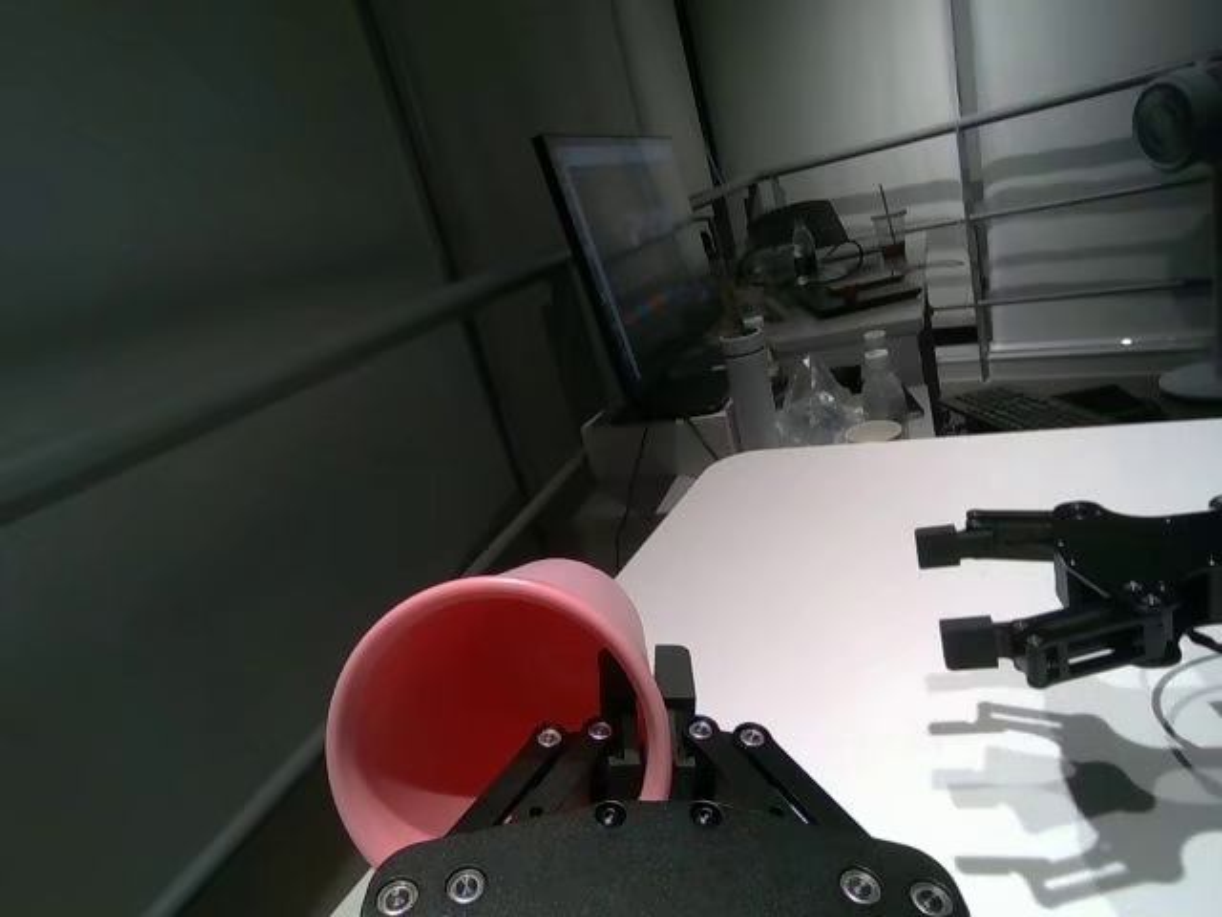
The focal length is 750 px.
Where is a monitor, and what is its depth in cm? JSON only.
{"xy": [631, 220], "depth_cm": 119.3}
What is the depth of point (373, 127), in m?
1.23
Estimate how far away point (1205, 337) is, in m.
2.70
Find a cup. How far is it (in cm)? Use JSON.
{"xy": [482, 660], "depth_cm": 19.9}
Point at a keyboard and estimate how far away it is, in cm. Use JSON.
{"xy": [999, 409], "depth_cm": 127.7}
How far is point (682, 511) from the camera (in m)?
0.74
